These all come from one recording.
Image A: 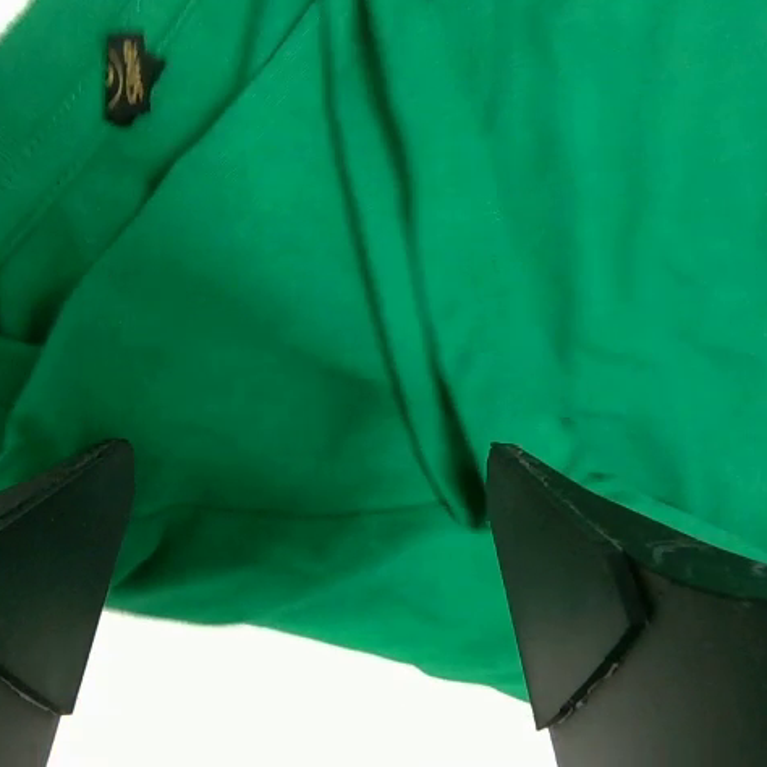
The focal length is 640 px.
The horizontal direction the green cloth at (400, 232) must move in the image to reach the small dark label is left.
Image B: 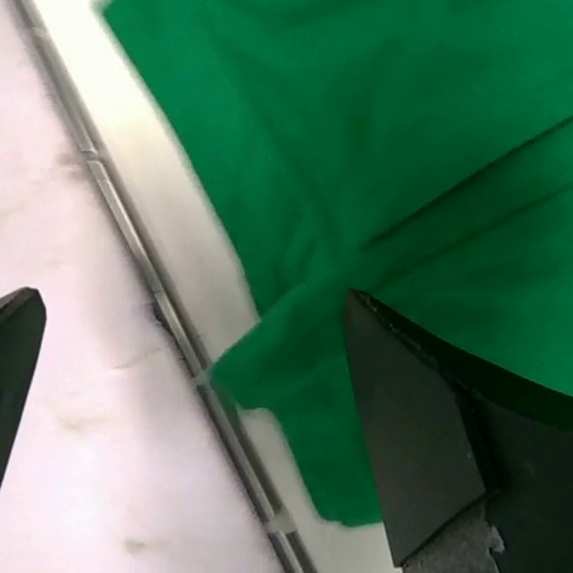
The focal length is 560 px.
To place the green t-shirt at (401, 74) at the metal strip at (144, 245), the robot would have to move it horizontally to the left in the image.
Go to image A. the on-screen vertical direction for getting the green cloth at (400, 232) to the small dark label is up
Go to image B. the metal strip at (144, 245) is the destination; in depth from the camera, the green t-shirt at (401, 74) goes farther
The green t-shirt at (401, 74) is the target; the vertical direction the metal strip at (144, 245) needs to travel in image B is up.
